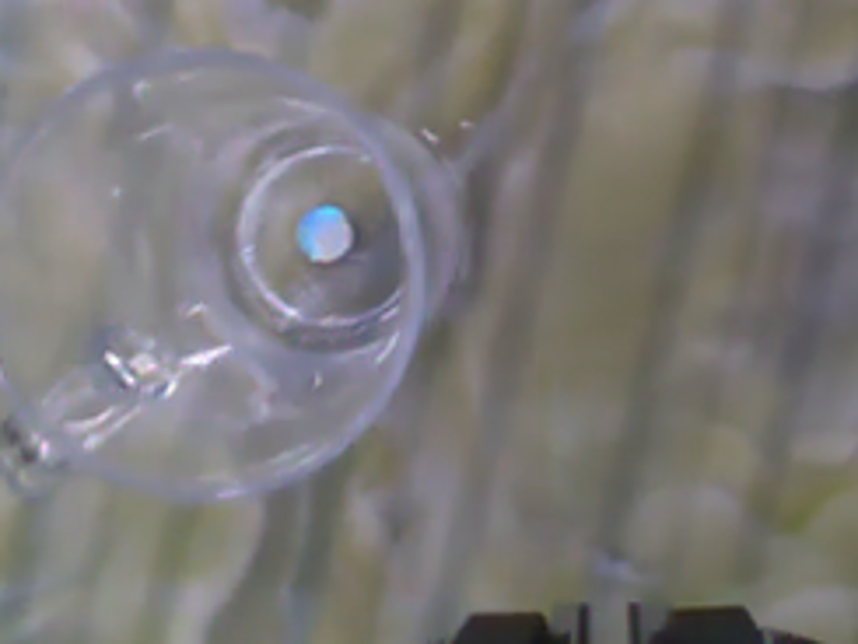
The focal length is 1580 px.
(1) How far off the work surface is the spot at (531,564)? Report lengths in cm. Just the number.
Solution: 0.0
